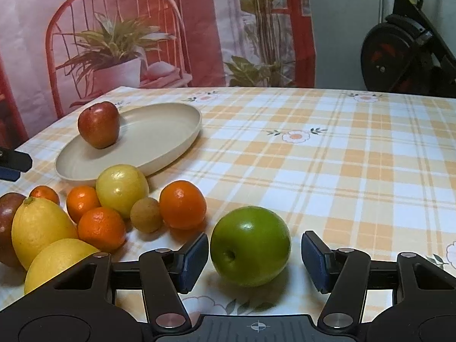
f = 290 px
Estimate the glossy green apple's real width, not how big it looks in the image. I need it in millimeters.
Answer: 39mm
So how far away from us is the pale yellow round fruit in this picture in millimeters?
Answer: 210mm
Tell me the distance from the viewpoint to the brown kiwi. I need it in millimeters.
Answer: 202mm
